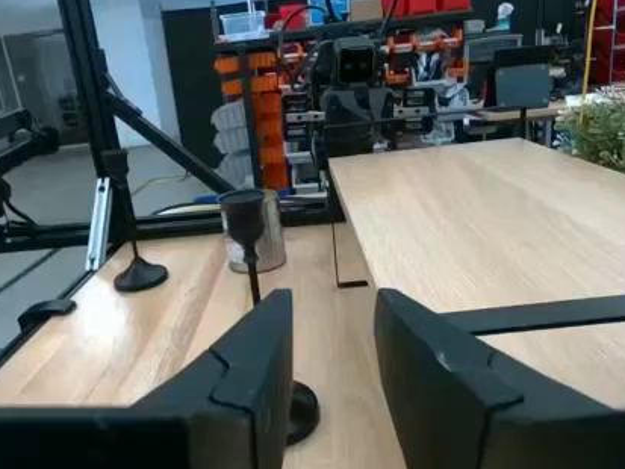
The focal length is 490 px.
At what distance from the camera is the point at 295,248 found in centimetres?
68.5

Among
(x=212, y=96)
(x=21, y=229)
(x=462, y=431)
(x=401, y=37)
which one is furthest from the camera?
(x=212, y=96)

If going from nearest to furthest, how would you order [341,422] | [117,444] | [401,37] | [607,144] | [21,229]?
[117,444]
[341,422]
[607,144]
[21,229]
[401,37]

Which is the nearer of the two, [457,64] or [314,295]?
[314,295]

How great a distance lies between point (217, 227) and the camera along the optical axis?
30.71 inches

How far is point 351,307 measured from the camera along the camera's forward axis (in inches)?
20.10

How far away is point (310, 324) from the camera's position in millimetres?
485

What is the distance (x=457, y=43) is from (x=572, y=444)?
93.53 inches

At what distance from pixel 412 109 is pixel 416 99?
1.7 centimetres

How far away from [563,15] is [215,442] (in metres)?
4.532

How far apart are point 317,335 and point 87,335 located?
24.5 centimetres

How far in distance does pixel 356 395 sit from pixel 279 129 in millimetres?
2270

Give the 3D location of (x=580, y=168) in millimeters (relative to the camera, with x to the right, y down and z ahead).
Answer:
(209, -52, 394)

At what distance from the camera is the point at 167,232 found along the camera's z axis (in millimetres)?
786

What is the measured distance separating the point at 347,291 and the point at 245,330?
18.41 inches

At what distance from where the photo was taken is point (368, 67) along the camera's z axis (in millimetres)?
581

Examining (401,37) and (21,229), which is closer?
(21,229)

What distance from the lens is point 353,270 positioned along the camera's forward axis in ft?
1.955

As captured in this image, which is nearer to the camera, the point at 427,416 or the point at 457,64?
the point at 427,416

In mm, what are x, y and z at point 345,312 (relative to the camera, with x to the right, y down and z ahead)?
(33, 79, 501)

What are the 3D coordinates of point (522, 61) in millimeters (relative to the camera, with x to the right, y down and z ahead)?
(906, -750, 2153)

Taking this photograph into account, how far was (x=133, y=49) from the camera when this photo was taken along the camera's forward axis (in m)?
4.305

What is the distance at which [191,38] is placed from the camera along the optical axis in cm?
353.2
